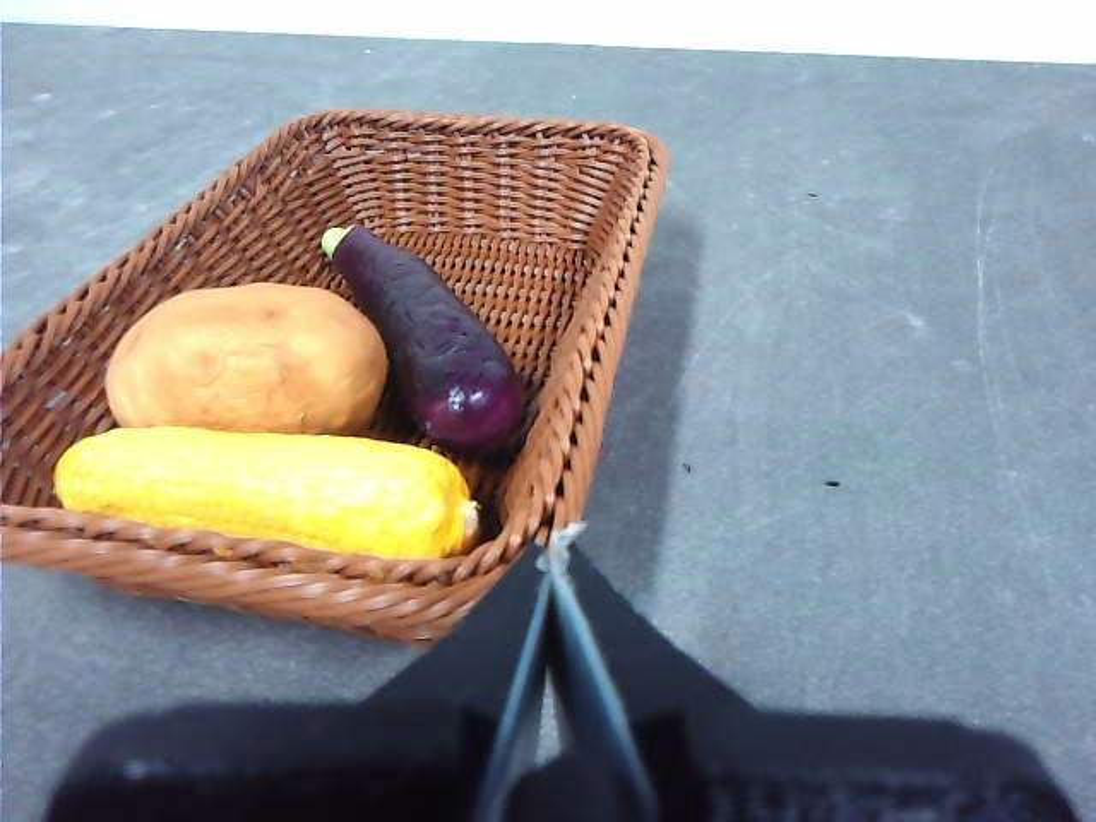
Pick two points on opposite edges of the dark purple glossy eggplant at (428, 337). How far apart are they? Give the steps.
Physical span ≈ 3.3 cm
Endpoints: (391, 357), (474, 313)
Span in the image = √((474 - 391)² + (357 - 313)²) = 94 px
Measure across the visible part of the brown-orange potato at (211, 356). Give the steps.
Physical span ≈ 8.8 cm
Endpoints: (112, 354), (388, 360)
Span in the image = √((388 - 112)² + (360 - 354)²) = 276 px
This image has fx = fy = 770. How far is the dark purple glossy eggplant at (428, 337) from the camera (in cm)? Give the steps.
Depth = focal length × physical span / span in the image = 770 × 3.3 / 94 = 27.0 cm
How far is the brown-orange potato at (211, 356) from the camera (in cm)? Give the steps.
Depth = focal length × physical span / span in the image = 770 × 8.8 / 276 = 24.6 cm
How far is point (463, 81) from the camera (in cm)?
62.8
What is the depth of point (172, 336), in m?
0.24
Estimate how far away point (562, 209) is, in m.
0.39
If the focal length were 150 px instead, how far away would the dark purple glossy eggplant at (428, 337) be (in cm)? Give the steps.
Depth = focal length × physical span / span in the image = 150 × 3.3 / 94 = 5.3 cm
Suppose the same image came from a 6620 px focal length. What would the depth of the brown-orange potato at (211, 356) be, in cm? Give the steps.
Depth = focal length × physical span / span in the image = 6620 × 8.8 / 276 = 211.1 cm
